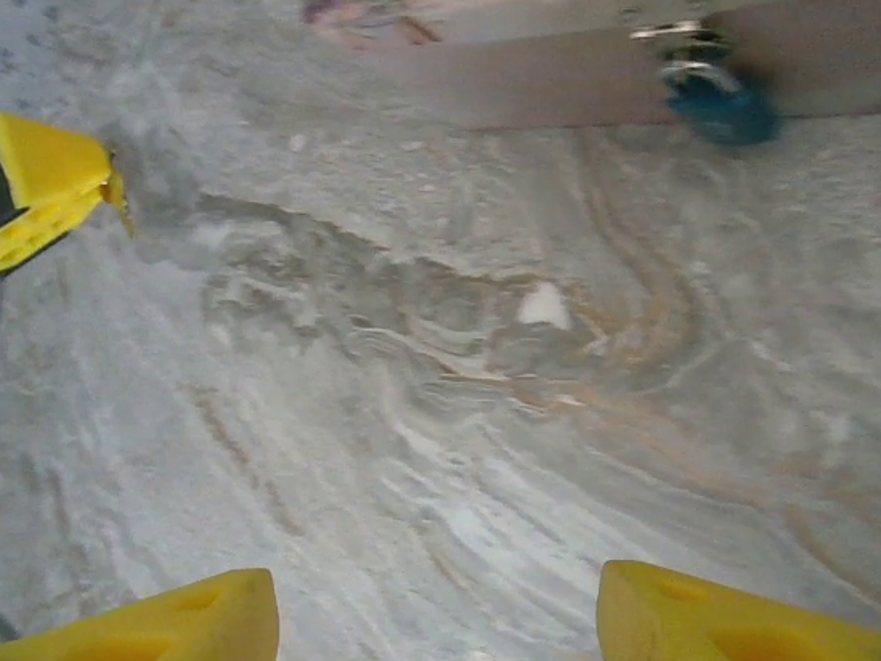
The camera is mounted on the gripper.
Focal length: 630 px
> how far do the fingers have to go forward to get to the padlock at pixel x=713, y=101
118 millimeters
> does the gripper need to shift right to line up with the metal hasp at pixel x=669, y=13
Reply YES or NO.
YES
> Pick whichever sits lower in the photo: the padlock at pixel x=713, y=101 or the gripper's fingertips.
The gripper's fingertips
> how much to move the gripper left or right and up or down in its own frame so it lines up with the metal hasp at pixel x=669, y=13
Right: 58 millimeters; up: 83 millimeters
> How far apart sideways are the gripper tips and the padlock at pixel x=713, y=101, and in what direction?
Right: 78 millimeters
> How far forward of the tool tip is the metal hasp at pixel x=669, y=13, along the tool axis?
103 millimeters
